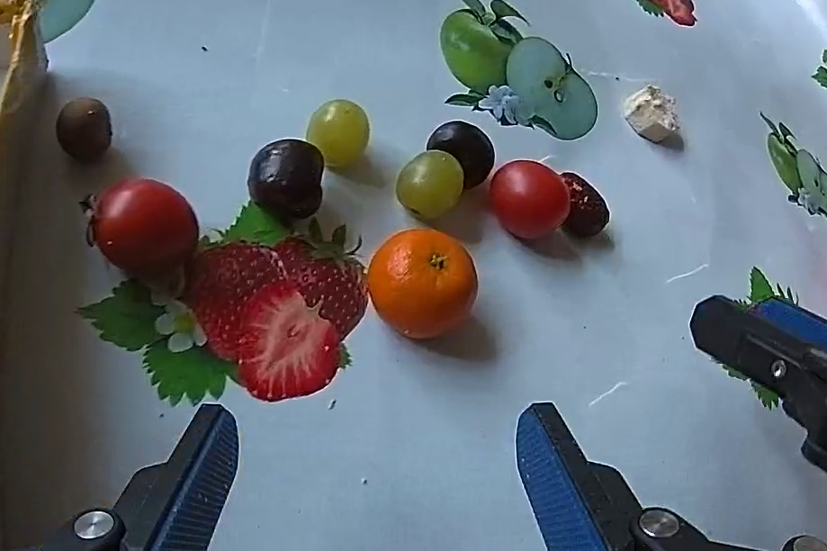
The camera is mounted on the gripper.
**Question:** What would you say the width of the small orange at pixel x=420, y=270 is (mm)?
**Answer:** approximately 35 mm

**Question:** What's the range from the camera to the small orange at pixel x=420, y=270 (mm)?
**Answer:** approximately 168 mm

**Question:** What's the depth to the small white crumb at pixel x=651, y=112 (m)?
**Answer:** approximately 0.260 m

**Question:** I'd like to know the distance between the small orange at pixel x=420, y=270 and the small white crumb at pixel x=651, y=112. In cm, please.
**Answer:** approximately 18.2 cm

